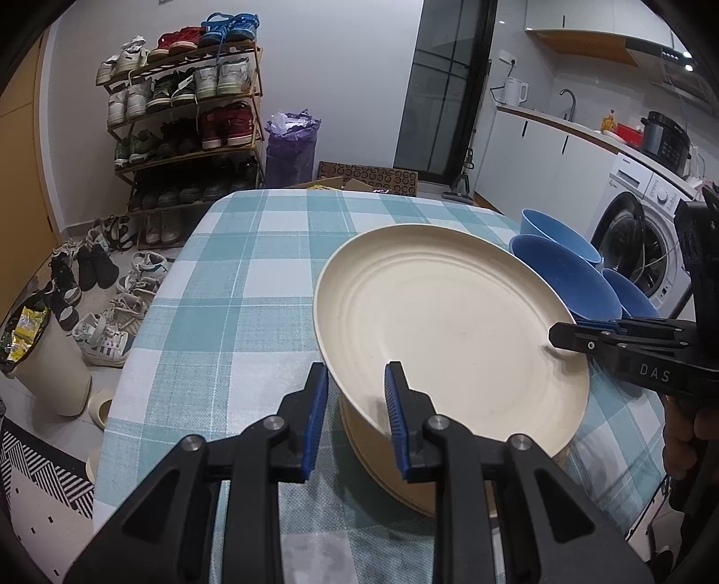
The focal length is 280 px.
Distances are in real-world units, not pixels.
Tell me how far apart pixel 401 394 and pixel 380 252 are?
0.128 meters

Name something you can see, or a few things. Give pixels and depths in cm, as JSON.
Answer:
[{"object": "table", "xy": [252, 252], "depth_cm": 34.4}]

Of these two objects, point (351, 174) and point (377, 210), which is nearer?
point (377, 210)

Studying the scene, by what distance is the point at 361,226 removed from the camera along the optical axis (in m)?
0.435

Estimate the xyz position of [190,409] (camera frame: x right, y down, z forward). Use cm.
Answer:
(-13.0, 8.7, 17.4)

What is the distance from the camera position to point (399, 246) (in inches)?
8.26

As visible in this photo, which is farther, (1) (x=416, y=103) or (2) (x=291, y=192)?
(1) (x=416, y=103)

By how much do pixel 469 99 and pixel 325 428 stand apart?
7.365 ft

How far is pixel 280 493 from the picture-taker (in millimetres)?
143

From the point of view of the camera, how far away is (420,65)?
1.364 m

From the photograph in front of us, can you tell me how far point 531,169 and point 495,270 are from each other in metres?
1.737

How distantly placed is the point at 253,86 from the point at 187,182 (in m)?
0.501

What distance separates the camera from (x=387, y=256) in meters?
0.203

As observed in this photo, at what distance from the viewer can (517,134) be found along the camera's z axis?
56.14 inches

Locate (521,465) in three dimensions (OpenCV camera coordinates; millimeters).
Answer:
(42, 43, 52)

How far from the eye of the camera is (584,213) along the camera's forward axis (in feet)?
3.372

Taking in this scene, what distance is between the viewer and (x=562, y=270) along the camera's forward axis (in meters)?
0.309

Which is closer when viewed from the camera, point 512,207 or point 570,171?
point 570,171
